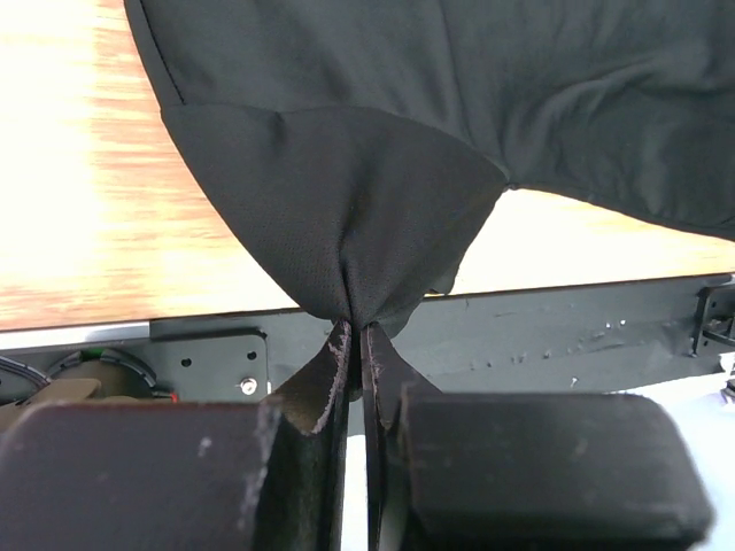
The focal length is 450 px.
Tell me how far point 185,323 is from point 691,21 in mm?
436

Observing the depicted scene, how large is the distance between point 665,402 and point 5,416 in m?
0.52

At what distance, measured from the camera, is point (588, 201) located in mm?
356

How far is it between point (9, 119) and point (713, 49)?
0.49 meters

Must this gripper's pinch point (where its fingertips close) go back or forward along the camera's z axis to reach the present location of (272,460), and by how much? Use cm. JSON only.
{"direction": "back", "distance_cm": 11.6}

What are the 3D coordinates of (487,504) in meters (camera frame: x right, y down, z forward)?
(0.008, 0.015, 0.030)

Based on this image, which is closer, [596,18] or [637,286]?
[596,18]

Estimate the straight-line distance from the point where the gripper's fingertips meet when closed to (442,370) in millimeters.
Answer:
216

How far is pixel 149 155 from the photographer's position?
255 mm

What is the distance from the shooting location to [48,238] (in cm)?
24.9

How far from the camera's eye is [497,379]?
1.204 feet

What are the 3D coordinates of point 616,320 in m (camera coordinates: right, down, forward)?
(0.218, 0.038, 0.394)

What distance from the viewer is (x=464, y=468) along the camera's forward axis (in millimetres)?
33

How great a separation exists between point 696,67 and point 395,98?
264mm

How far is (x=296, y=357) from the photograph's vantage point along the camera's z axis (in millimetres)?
311

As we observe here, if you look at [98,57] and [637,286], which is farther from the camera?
[637,286]

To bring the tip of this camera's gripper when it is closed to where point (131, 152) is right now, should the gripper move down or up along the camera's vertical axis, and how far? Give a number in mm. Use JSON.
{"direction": "up", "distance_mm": 89}

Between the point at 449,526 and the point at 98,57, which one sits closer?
the point at 449,526

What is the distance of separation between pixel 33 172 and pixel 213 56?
115mm

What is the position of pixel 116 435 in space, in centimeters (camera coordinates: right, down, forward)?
(-1.8, 1.1, 3.2)

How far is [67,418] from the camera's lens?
33 millimetres

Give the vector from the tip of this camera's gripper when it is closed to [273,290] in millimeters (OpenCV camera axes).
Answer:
(-59, -10, 147)

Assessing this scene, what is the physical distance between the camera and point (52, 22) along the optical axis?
227 millimetres

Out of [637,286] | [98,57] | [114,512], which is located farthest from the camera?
[637,286]

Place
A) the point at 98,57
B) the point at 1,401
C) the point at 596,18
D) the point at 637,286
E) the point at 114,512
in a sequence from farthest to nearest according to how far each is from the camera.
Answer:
the point at 637,286 → the point at 596,18 → the point at 1,401 → the point at 98,57 → the point at 114,512

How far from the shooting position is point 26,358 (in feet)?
0.84

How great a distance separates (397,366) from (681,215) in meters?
0.40
